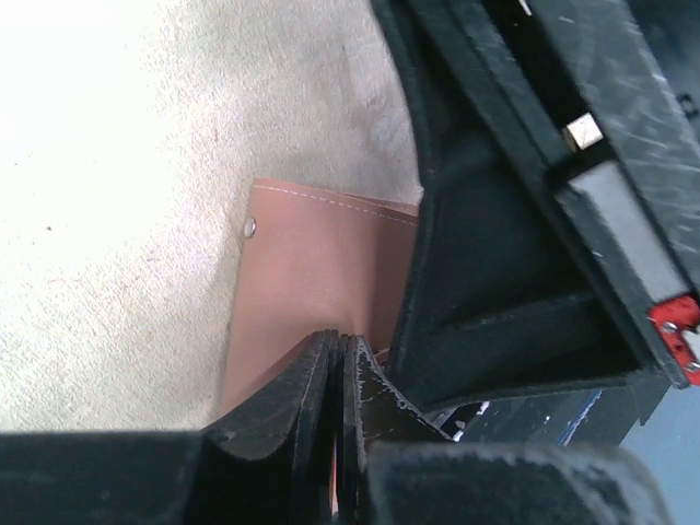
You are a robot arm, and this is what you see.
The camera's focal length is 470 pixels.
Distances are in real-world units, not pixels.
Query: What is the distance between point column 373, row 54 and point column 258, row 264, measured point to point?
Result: 9.2 centimetres
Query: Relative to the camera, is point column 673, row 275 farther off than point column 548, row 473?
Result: yes
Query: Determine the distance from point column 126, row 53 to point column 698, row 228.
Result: 14.5 centimetres
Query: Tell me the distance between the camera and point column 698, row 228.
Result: 7.5 centimetres
